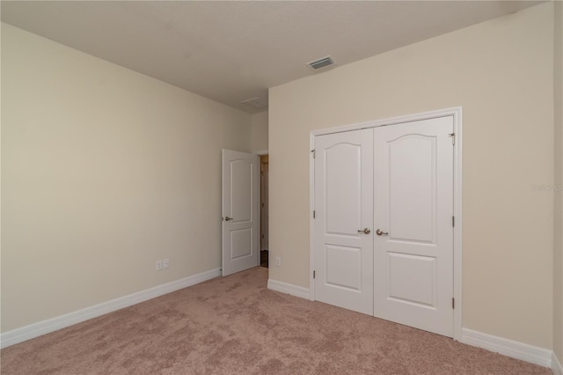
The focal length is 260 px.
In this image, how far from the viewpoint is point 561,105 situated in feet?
5.97

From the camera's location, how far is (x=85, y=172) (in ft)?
9.09

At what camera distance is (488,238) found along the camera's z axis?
2229mm

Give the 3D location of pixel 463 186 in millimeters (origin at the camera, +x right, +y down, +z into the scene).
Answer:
(1639, -12, 2334)

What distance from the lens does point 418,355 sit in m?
2.11

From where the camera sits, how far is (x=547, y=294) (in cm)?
201

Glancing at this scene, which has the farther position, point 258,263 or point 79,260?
point 258,263

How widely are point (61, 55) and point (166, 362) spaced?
3.06 meters

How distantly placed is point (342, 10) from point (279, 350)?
9.42 ft

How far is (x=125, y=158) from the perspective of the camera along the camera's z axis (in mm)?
3117

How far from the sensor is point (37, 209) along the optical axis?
2.45 meters

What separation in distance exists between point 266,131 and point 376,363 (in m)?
3.76

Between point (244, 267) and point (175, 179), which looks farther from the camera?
point (244, 267)

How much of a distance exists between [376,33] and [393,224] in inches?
73.5

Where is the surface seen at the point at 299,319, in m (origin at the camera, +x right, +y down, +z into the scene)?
(0.19, 1.39, 2.71)

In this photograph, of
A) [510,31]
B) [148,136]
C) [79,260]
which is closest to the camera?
[510,31]

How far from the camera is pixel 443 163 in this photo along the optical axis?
2.42 meters

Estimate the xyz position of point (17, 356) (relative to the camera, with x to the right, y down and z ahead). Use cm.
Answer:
(-216, 138, 212)

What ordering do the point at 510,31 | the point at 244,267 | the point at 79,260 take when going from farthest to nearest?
the point at 244,267 > the point at 79,260 > the point at 510,31

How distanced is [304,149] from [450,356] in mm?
2481

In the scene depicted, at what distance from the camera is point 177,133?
3.68 meters

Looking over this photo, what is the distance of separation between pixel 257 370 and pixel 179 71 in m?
3.26

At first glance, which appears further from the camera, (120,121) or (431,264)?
(120,121)
